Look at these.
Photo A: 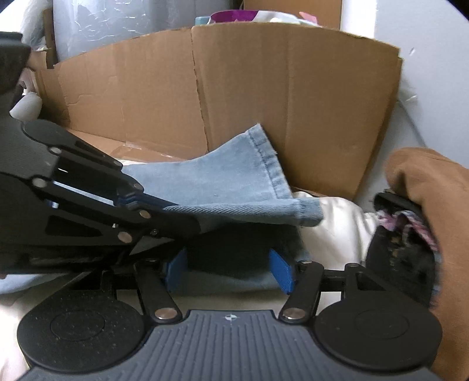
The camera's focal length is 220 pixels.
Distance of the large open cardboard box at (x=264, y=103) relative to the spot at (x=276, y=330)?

23.4 cm

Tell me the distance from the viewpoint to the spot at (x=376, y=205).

18.8 cm

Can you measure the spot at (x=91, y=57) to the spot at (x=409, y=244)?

57.3 cm

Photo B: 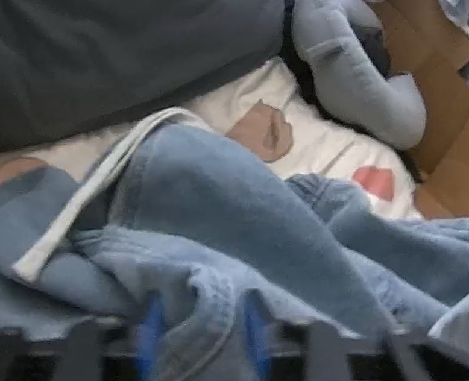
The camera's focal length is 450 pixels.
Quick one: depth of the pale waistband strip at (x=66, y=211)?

24.6 cm

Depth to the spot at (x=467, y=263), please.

35.3 cm

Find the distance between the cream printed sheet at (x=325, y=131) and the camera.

51.8 cm

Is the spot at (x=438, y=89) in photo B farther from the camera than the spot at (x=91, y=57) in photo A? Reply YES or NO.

YES

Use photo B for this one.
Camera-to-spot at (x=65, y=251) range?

24.6 cm

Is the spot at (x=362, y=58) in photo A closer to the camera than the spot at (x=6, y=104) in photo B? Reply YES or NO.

YES

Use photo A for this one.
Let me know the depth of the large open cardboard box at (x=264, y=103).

23.2 cm

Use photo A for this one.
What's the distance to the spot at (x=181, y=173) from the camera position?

28.8 cm

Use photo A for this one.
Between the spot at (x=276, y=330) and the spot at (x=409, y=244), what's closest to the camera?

The spot at (x=276, y=330)

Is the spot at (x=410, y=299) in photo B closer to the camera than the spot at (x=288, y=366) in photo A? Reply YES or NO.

NO

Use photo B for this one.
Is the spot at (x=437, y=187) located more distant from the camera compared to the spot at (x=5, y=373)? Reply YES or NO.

YES

